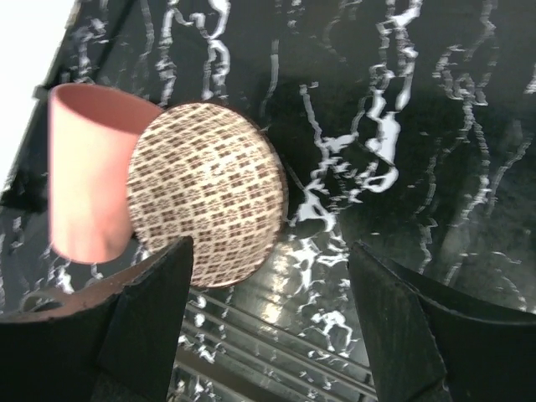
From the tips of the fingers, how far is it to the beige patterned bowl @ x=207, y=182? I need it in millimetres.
122
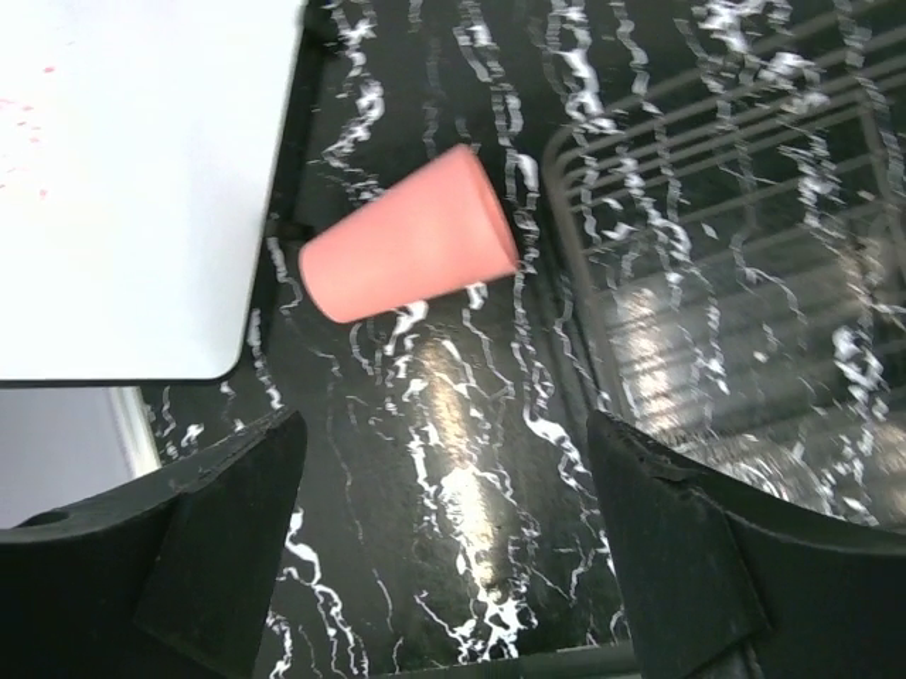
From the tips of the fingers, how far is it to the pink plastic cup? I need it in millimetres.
200
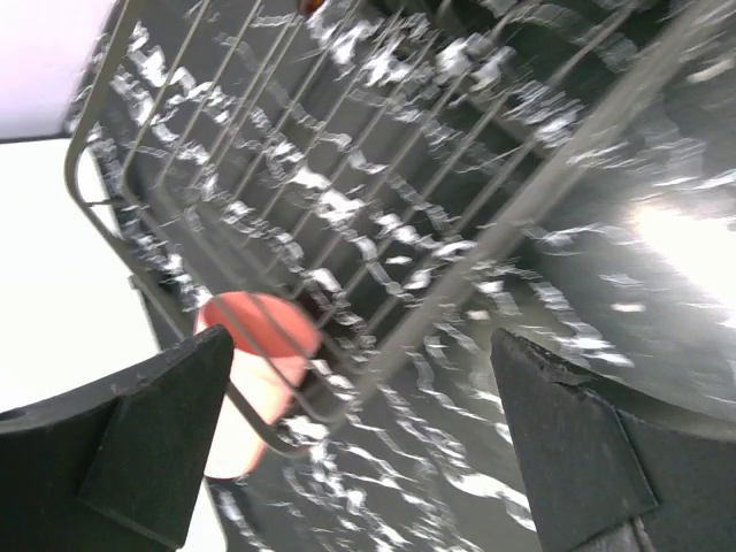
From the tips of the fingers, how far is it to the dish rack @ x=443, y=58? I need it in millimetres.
234
